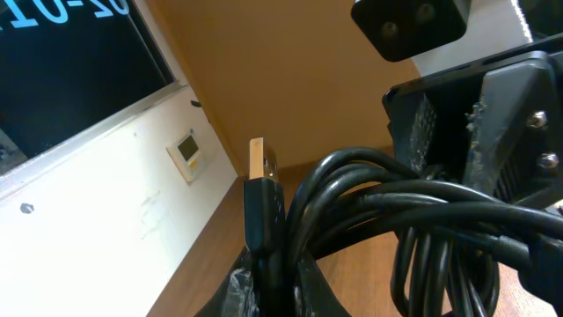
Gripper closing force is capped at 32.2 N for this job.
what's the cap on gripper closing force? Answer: The gripper closing force is capped at 32.2 N.
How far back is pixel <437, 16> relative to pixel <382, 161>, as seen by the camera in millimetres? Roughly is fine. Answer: 25
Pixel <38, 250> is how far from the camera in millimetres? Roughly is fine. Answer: 481
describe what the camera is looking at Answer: A tilted indoor view with a bundle of cables beside black screwed-together hardware, and a dark screen and a small wall-mounted box in the background.
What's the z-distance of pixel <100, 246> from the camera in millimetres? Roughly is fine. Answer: 575
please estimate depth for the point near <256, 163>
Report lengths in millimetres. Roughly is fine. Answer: 85
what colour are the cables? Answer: black
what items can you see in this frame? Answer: bundled cables, dark screen, wall-mounted box, black gripper hardware
